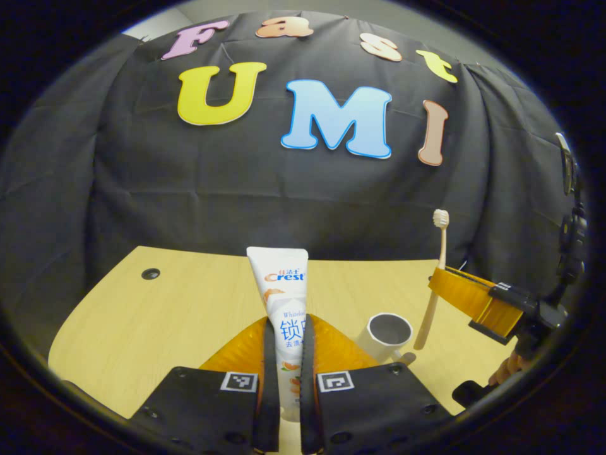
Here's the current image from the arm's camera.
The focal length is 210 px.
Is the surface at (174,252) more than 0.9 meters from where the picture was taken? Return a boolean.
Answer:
False
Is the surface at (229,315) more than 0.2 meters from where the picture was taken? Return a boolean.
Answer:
True
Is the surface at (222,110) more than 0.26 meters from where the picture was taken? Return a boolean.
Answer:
True
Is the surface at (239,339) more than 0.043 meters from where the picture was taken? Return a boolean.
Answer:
True
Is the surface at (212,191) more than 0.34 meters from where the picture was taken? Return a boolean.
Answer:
True
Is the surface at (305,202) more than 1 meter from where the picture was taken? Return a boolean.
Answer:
False
